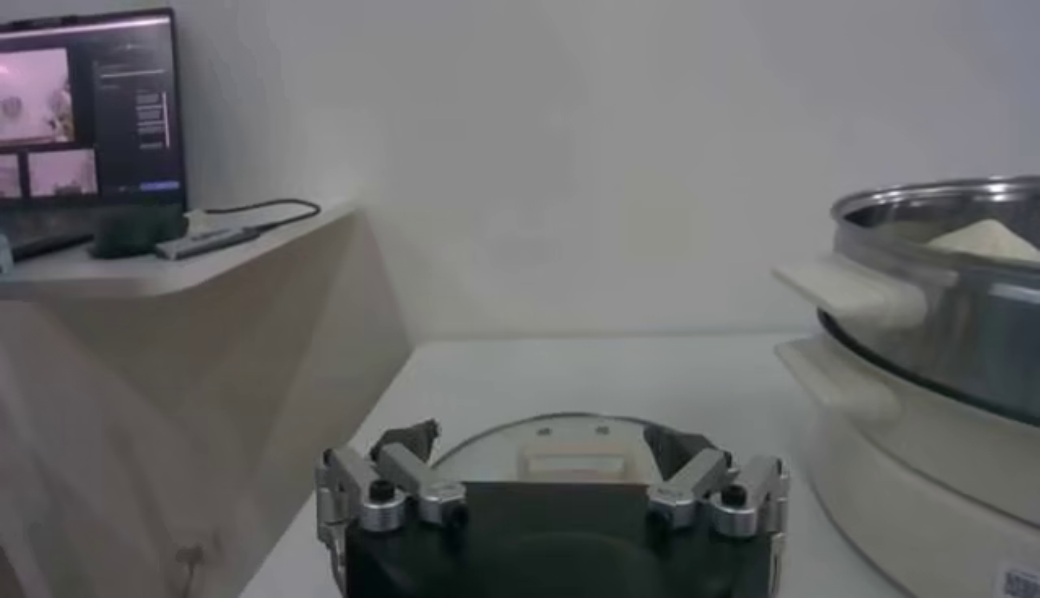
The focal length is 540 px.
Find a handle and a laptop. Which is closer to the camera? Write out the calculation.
Handle: pixel (857, 293), depth ≈ 28.7 cm
Laptop: pixel (91, 143), depth ≈ 69.0 cm
Depths: 28.7 < 69.0
Answer: handle
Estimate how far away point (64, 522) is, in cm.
99.4
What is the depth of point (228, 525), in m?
0.941
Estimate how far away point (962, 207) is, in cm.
40.6
